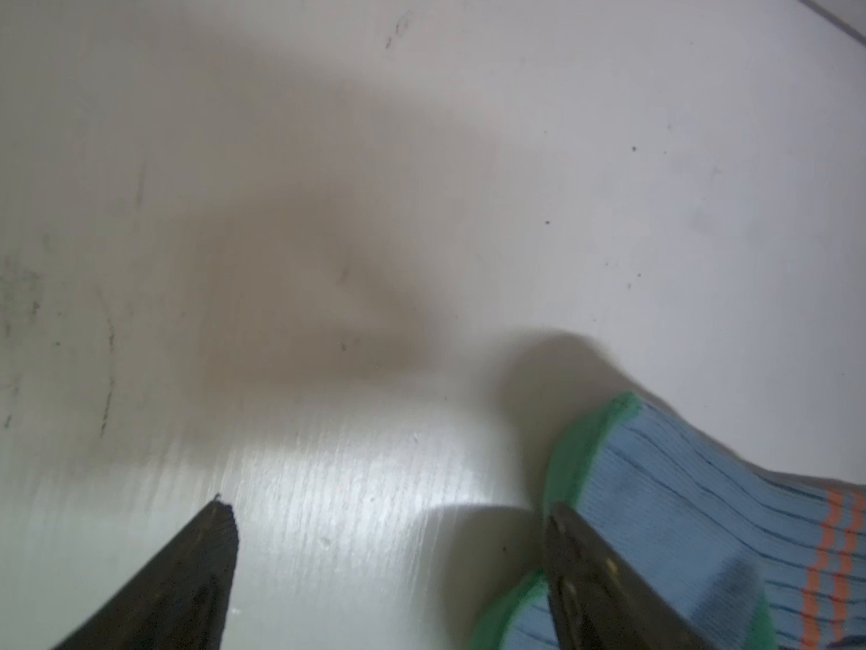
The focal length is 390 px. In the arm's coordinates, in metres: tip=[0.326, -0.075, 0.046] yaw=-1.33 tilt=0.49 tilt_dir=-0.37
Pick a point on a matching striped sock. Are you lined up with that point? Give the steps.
Matching striped sock: pixel (784, 562)
Going straight down, the gripper lands at: (359, 458)
Error right in the image ≈ 0.203 m
Error up in the image ≈ -0.070 m
Image right, in the arm's axes = (cos(yaw), sin(yaw)) = (cos(-1.33), sin(-1.33)) = (0.238, -0.971)
Image up, in the arm's axes = (-sin(yaw), cos(yaw)) = (0.971, 0.238)
Move = error right · image right + error up · image up = 0.203 · (0.238, -0.971) + (-0.070) · (0.971, 0.238) = (-0.020, -0.214) m
Target = tip + move = (0.326, -0.075) + (-0.020, -0.214) = (0.306, -0.289) m
Length of the move = √((-0.020)² + (-0.214)²) = 0.215 m
Lined up (within 0.02 m)? 0.215 ≥ 0.02, so no
